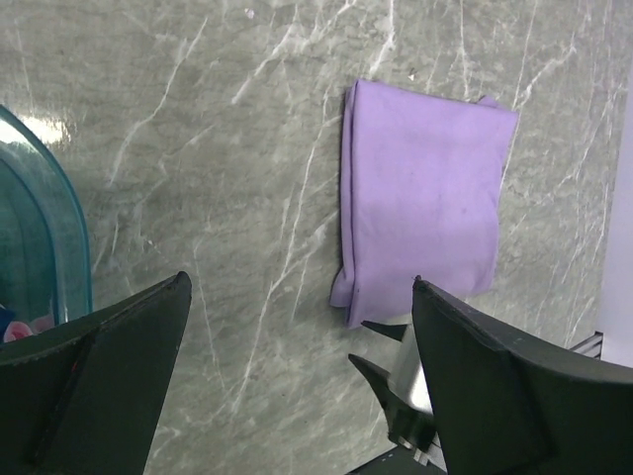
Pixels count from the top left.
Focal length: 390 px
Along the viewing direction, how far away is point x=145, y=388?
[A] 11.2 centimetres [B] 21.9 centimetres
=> A
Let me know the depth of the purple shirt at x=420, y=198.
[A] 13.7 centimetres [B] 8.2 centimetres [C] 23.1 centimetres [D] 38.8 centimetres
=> D
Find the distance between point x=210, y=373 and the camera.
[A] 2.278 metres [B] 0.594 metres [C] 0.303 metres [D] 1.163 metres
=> C
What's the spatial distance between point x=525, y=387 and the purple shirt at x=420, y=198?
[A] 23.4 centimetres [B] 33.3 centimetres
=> B
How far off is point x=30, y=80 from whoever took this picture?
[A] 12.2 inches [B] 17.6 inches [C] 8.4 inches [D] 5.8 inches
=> C
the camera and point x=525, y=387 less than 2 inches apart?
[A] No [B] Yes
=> A
